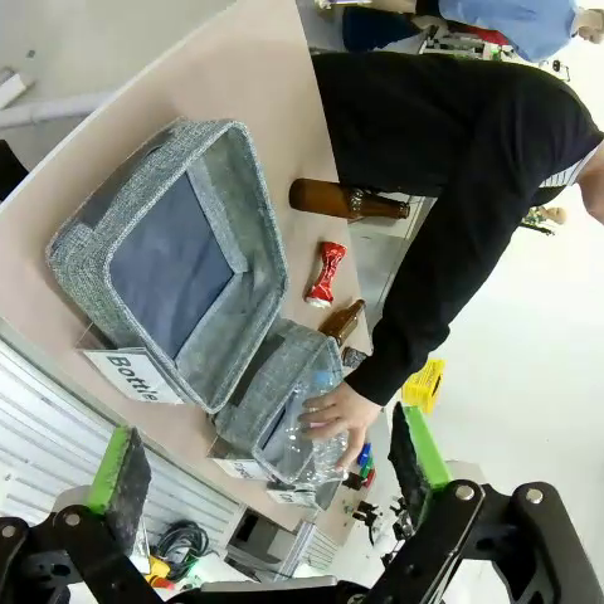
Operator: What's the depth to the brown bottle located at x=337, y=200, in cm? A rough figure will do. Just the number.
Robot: 68
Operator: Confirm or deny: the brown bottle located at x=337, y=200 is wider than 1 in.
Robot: yes
